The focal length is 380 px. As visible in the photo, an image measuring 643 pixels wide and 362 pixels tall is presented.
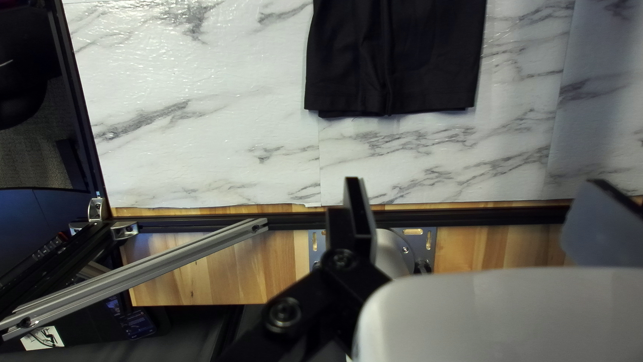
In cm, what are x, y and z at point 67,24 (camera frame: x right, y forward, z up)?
(-31.6, 46.3, 19.5)

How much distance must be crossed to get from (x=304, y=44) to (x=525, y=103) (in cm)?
29.3

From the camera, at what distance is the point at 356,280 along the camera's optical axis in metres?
0.098

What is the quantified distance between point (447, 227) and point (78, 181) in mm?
1400

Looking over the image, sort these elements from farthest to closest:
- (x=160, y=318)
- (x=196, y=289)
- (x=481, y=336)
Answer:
(x=160, y=318)
(x=196, y=289)
(x=481, y=336)

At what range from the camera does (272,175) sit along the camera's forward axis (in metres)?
0.527

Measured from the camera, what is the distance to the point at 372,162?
20.52 inches

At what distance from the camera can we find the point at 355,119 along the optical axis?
50.2cm

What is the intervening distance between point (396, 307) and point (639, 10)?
0.575 meters

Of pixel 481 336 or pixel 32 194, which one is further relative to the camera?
pixel 32 194

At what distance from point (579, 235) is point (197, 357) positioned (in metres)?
1.023

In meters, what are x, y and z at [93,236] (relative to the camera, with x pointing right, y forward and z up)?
(-0.305, 0.496, -0.074)

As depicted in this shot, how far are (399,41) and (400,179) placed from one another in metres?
0.180

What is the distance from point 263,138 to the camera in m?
0.510

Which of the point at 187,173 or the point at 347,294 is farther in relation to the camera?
the point at 187,173

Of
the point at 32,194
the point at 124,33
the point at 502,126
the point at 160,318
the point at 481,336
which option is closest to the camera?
the point at 481,336

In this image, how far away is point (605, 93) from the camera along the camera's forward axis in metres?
0.492

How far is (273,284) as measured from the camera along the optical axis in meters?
0.590

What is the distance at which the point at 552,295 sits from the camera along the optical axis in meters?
0.075

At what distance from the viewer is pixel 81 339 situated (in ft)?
2.879

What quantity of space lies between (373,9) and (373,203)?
25.0 cm

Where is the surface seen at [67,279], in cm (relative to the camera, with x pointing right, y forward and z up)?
(-29.4, 42.8, -11.5)

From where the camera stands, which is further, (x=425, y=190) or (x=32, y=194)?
(x=32, y=194)
